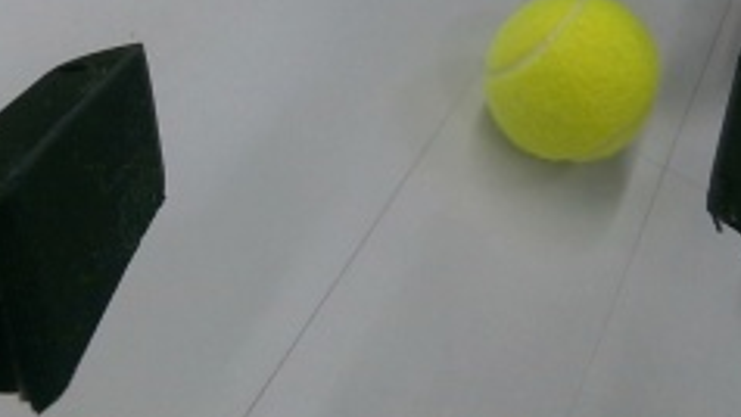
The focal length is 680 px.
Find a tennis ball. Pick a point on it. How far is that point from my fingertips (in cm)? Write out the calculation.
Where the fingertips would meet: pixel (424, 111), depth ≈ 10.8 cm
Tennis ball: pixel (571, 76), depth ≈ 24.0 cm
Ahead = object depth - fingertip depth = 24.0 - 10.8 = 13.2 cm
Right of the fingertips ≈ 5.8 cm
Down from the fingertips ≈ -1.8 cm
Distance = sqrt(ahead^2 + right^2 + down^2) = sqrt(13.2^2 + 5.8^2 + (-1.8)^2) = 14.5 cm
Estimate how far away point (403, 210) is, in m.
0.263
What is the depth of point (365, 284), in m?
0.244
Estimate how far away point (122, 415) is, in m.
0.207
